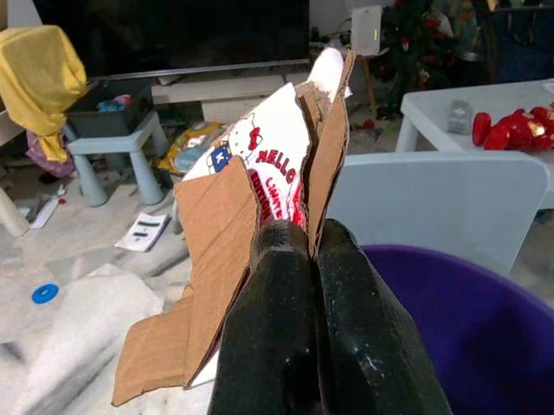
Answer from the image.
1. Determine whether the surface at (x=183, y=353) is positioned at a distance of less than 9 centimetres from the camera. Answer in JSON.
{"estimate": false}
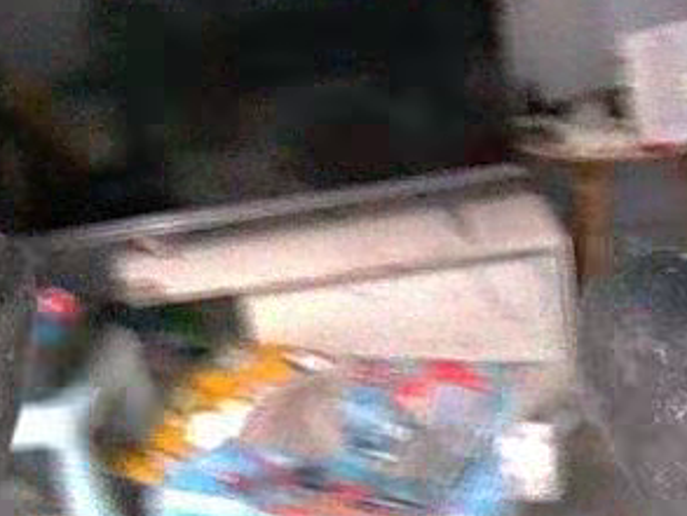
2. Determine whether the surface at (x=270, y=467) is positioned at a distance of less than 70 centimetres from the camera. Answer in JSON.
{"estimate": false}
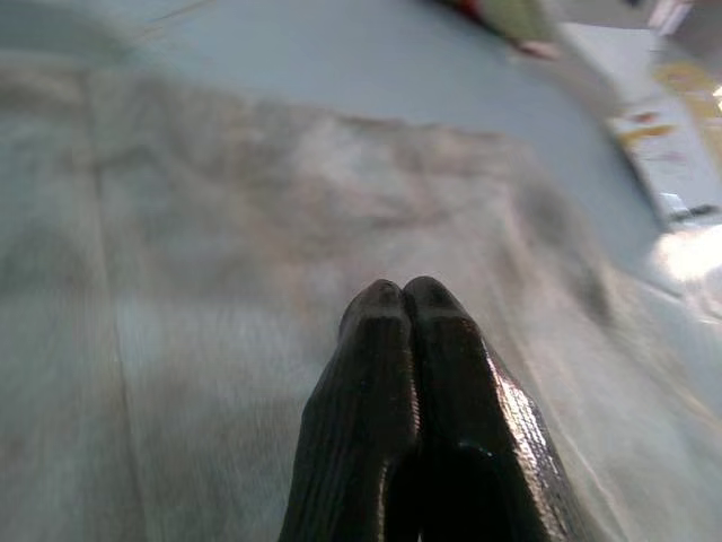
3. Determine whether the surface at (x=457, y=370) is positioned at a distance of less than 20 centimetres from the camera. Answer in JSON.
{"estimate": true}
